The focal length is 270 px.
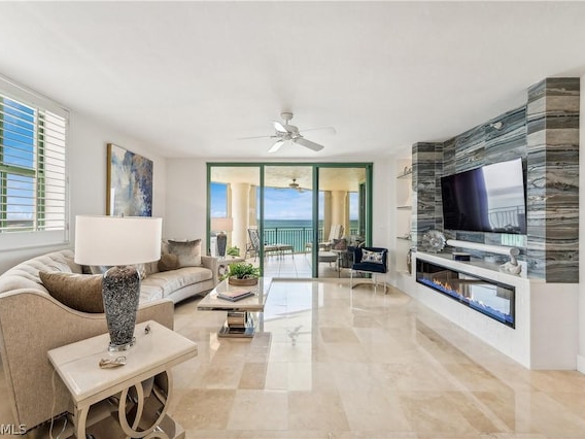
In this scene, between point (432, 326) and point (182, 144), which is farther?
point (182, 144)

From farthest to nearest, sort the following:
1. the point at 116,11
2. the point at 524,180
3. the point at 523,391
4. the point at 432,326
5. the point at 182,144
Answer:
the point at 182,144
the point at 432,326
the point at 524,180
the point at 523,391
the point at 116,11

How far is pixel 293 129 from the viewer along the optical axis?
3.02 m

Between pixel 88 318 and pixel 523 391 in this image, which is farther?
pixel 523 391

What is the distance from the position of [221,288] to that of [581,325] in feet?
11.1

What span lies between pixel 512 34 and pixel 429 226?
9.72 ft

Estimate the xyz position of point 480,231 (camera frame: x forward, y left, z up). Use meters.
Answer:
(3.37, -2.28, -0.14)

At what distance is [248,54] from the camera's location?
1941 millimetres

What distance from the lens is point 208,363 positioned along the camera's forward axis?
7.69 ft

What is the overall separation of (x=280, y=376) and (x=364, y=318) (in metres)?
1.64

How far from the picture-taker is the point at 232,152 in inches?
195

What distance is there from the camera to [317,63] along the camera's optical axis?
81.7 inches

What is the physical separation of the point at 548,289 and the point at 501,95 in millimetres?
1822

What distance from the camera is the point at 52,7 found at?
149 cm

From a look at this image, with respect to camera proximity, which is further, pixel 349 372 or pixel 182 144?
pixel 182 144

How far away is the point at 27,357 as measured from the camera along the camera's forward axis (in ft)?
4.53

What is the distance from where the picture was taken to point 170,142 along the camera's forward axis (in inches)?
171

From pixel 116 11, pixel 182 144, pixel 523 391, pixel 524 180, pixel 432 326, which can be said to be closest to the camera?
pixel 116 11

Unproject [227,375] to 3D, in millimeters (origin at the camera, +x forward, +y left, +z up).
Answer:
(2157, 530, -1254)

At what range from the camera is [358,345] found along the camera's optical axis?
8.94 feet

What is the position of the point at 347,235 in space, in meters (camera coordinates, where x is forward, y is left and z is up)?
(5.67, -1.14, -0.33)

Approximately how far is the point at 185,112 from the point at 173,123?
46cm

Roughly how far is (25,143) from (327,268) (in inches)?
191
